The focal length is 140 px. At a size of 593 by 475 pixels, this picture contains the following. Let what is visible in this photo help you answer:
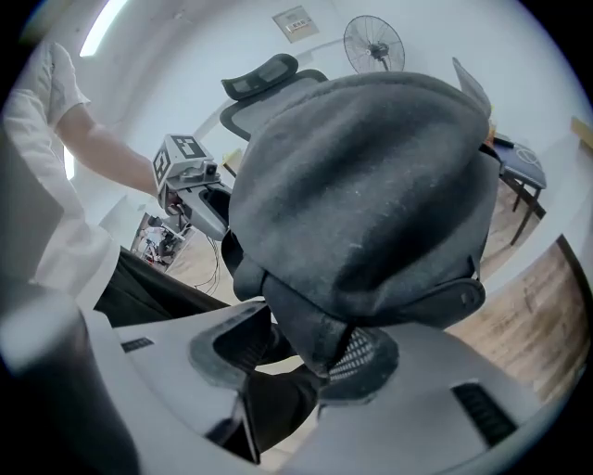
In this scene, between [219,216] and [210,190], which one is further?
[210,190]

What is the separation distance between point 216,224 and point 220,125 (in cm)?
280.0

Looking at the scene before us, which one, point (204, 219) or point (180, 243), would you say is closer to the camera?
point (204, 219)

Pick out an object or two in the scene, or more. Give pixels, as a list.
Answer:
- bag [372, 194]
- standing fan [373, 42]

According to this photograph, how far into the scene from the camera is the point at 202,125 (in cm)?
179.7

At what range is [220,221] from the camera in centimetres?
17.1

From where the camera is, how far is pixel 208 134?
76.50 inches

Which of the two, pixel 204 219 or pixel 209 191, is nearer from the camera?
pixel 204 219

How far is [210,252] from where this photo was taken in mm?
1967

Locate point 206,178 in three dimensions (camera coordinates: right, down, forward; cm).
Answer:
(-15.0, -9.2, 19.8)

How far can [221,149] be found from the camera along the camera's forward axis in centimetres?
219.9

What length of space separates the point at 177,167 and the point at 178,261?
3.656 m

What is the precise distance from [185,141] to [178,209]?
0.112 m

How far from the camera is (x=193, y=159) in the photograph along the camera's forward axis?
16.7 cm

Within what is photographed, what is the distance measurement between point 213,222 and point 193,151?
0.128 m

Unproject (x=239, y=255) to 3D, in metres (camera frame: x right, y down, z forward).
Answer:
(-0.071, 0.026, 0.164)

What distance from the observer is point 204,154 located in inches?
7.56

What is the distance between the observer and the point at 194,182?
7.18 inches
